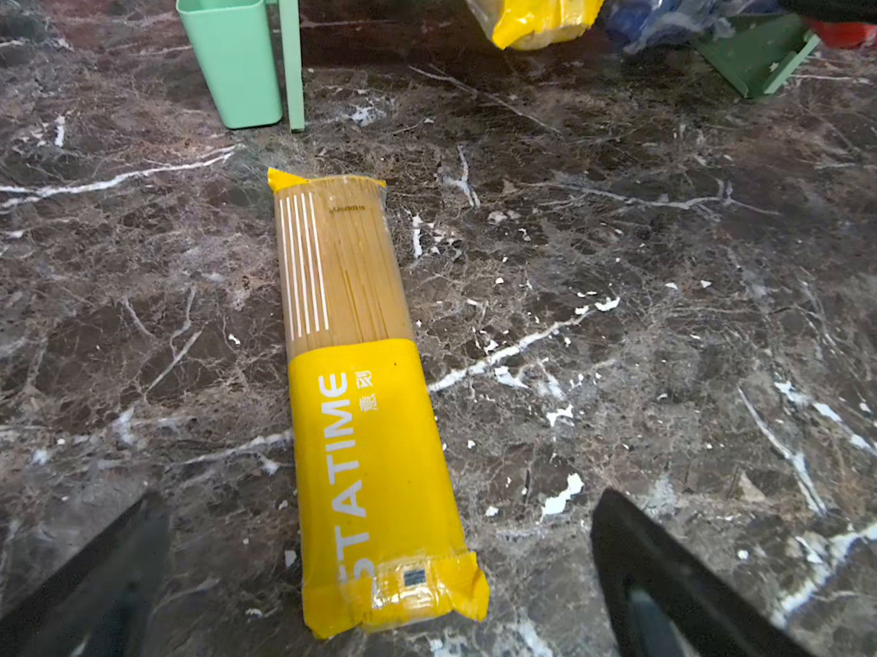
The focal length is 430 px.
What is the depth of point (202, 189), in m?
0.350
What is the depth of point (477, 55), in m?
0.484
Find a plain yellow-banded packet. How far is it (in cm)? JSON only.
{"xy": [390, 564], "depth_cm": 19.2}
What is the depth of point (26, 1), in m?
0.487
